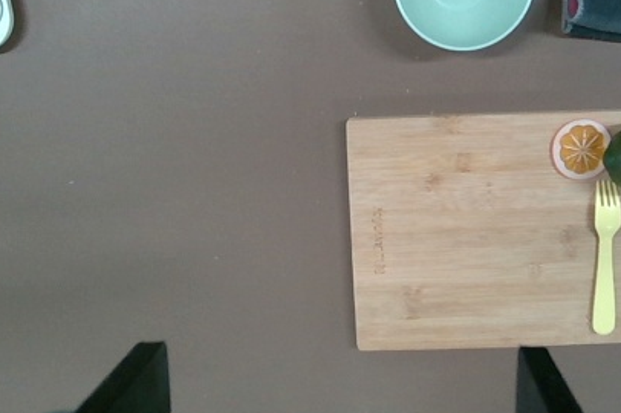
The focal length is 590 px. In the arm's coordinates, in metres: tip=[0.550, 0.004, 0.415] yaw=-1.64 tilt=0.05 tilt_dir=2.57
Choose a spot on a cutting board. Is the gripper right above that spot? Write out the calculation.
Cutting board: at (477, 236)
Going straight down, the gripper lands at: (382, 140)
Error right in the image ~ 0.093 m
Error up in the image ~ -0.096 m
Image right, in the arm's axes = (cos(yaw), sin(yaw)) = (cos(-1.64), sin(-1.64)) = (-0.069, -0.998)
Image up, in the arm's axes = (-sin(yaw), cos(yaw)) = (0.998, -0.069)
Move = error right * image right + error up * image up = 0.093 * (-0.069, -0.998) + (-0.096) * (0.998, -0.069) = (-0.102, -0.086) m
Goal = tip + move = (0.550, 0.004) + (-0.102, -0.086) = (0.448, -0.082) m
Distance to move = sqrt((-0.102)**2 + (-0.086)**2) = 0.133 m
Lined up (within 0.02 m)? 0.133 >= 0.02, so no
